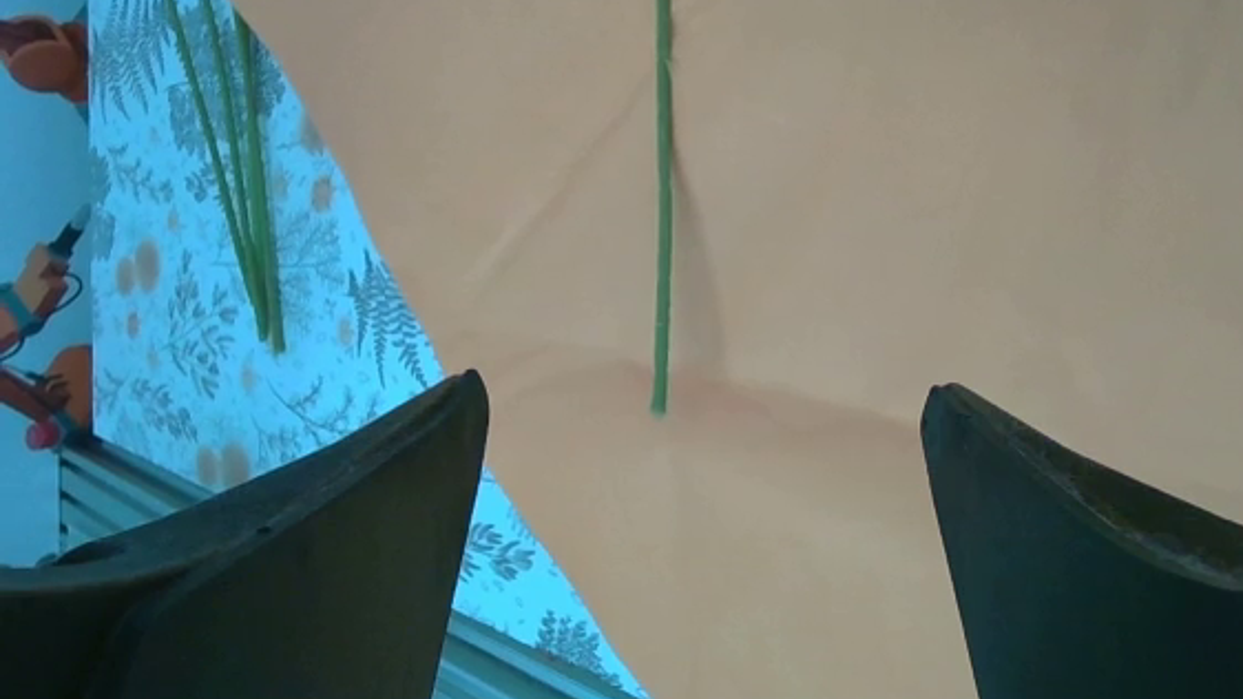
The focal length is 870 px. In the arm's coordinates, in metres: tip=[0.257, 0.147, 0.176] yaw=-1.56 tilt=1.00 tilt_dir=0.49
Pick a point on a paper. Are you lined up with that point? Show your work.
Paper: pixel (1045, 67)
Where the gripper would land if lowered vertically: (1004, 338)
Gap right in the picture ≈ 0.012 m
Gap up in the picture ≈ 0.085 m
Picture right, in the arm's axes = (cos(yaw), sin(yaw)) = (cos(-1.56), sin(-1.56)) = (0.011, -1.000)
Picture up, in the arm's axes = (-sin(yaw), cos(yaw)) = (1.000, 0.011)
Move = gap right · picture right + gap up · picture up = 0.012 · (0.011, -1.000) + 0.085 · (1.000, 0.011) = (0.085, -0.011) m
Goal = tip + move = (0.257, 0.147) + (0.085, -0.011) = (0.342, 0.136) m
Distance to move = √(0.085² + (-0.011)²) = 0.086 m
Lined up (within 0.02 m)? 0.086 ≥ 0.02, so no
